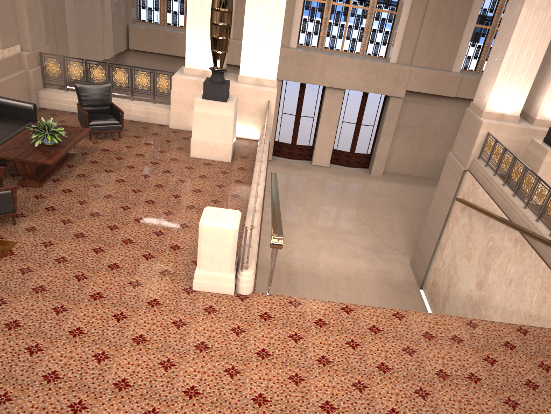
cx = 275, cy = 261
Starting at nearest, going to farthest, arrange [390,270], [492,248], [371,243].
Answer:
[492,248] < [390,270] < [371,243]

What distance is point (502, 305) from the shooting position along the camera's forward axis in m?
7.55

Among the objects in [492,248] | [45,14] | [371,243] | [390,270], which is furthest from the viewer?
[371,243]

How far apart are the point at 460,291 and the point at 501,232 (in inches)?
63.9

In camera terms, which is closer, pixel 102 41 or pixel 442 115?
pixel 102 41

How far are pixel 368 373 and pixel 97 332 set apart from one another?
8.21 feet

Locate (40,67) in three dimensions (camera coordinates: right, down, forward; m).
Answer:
(-4.48, -3.69, 9.03)

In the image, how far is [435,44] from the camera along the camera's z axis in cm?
1466

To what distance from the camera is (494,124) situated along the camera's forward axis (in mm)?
9019

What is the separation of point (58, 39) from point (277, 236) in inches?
335

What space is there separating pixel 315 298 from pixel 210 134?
4212 mm

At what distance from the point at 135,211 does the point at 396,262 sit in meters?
7.52

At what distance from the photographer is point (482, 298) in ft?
26.9

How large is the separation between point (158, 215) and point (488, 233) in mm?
5650

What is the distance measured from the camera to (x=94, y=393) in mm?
3760

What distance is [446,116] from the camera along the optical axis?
16145 millimetres

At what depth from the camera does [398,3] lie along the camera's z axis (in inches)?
577

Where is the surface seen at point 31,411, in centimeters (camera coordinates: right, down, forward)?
(-183, 112, 355)

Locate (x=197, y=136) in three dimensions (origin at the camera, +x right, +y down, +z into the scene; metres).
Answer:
(-1.31, -2.09, 7.93)

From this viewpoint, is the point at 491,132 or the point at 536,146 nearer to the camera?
the point at 536,146

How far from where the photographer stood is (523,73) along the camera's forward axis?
8768 mm

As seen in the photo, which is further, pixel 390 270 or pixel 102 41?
pixel 102 41

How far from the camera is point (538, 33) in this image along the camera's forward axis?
841 cm
